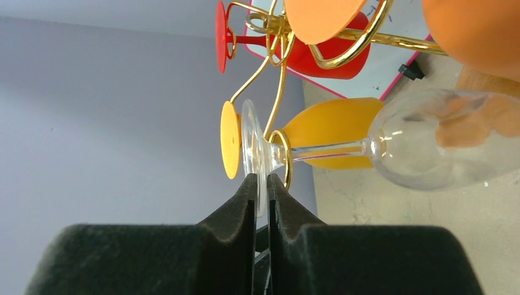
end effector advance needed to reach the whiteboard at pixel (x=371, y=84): 0.32 metres
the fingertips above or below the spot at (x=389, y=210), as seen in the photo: above
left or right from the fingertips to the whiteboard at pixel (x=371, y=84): right
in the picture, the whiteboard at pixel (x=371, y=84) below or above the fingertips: above
